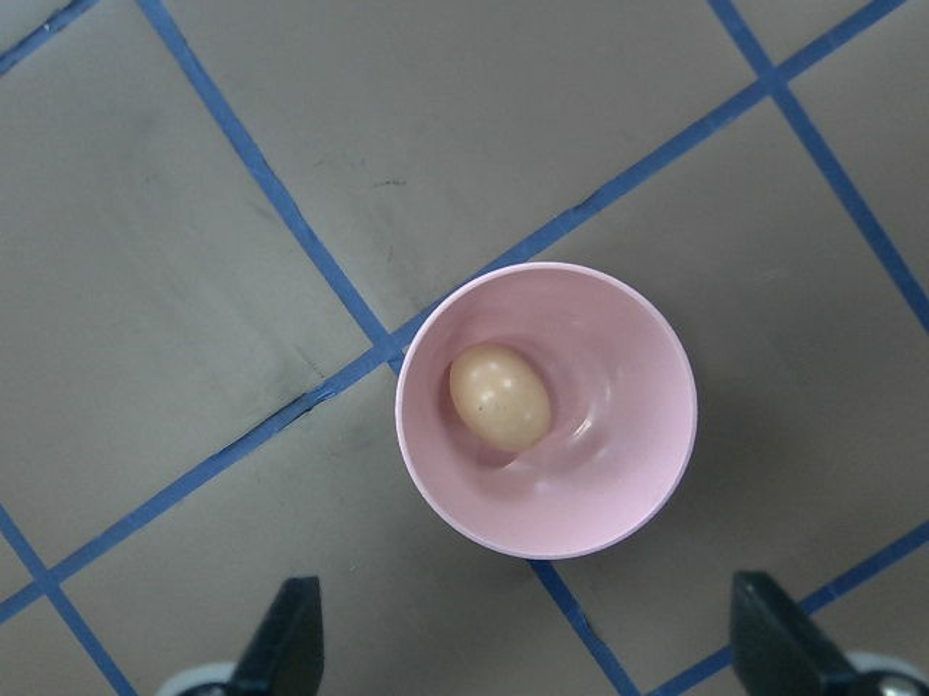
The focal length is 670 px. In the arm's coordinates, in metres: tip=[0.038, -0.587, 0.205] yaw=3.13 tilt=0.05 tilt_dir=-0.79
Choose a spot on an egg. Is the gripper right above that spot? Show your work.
Egg: at (501, 399)
Where the gripper would land: (506, 443)
Offset right in the image ≈ -0.002 m
Offset up in the image ≈ 0.021 m
Image right, in the arm's axes = (cos(yaw), sin(yaw)) = (cos(3.13), sin(3.13)) = (-1.000, 0.012)
Image up, in the arm's axes = (-sin(yaw), cos(yaw)) = (-0.012, -1.000)
Move = offset right * image right + offset up * image up = -0.002 * (-1.000, 0.012) + 0.021 * (-0.012, -1.000) = (0.002, -0.021) m
Goal = tip + move = (0.038, -0.587) + (0.002, -0.021) = (0.040, -0.608) m
Length of the move = sqrt(0.002^2 + (-0.021)^2) = 0.021 m
Lined up (within 0.02 m)? 0.021 >= 0.02, so no
